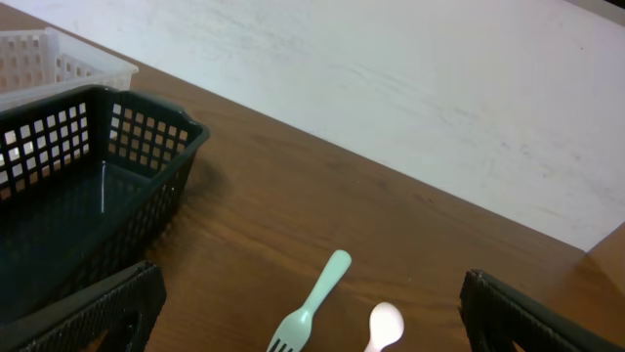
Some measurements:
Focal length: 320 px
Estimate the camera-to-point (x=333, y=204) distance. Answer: Looks like 0.451 meters.
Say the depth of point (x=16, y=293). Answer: Somewhere near 0.218 meters.
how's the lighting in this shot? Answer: a bit dim, soft indoor light
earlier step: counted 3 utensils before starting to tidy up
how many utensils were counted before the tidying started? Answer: 3 utensils
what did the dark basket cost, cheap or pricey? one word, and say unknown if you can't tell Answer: unknown
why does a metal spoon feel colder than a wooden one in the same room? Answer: metal conducts heat away from your hand faster than wood does.
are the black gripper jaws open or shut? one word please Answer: open
